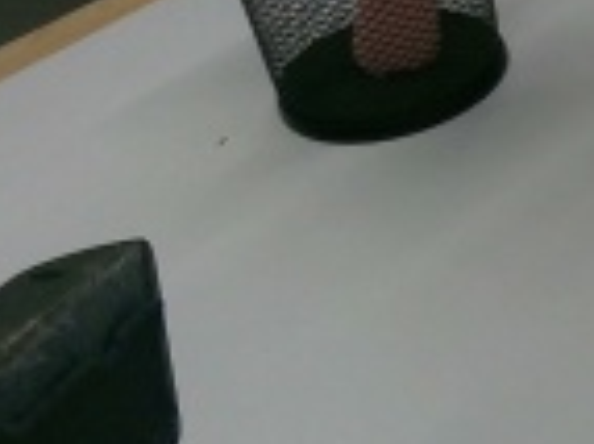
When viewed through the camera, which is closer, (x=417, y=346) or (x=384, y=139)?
(x=417, y=346)

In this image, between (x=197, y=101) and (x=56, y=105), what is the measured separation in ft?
0.219

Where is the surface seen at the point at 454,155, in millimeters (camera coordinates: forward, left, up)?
(281, -49, 21)

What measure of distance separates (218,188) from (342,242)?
6.1cm

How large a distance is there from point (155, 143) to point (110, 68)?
0.082m

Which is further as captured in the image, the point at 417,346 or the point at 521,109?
the point at 521,109

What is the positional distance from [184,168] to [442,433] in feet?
0.530

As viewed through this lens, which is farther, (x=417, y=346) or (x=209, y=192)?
(x=209, y=192)

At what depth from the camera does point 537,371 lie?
0.651 feet

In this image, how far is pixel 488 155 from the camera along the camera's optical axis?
275mm

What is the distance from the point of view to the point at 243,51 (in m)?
0.392

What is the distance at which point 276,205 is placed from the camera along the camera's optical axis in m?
0.290

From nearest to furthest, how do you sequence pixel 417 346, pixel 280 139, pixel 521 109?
pixel 417 346 → pixel 521 109 → pixel 280 139

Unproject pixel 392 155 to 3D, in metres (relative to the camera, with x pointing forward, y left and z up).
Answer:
(0.293, -0.031, 0.021)

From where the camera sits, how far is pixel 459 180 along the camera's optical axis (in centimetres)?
27.1

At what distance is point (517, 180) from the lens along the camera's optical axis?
0.857 ft

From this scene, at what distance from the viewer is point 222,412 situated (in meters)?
0.223

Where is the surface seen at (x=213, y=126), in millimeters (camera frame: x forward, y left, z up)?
(345, 27, 33)

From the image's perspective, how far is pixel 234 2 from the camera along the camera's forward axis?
439mm

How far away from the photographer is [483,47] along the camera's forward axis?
0.313 meters

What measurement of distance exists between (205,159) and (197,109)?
0.039 meters

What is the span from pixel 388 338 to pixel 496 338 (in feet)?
0.091

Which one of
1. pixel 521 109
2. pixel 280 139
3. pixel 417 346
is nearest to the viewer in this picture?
pixel 417 346
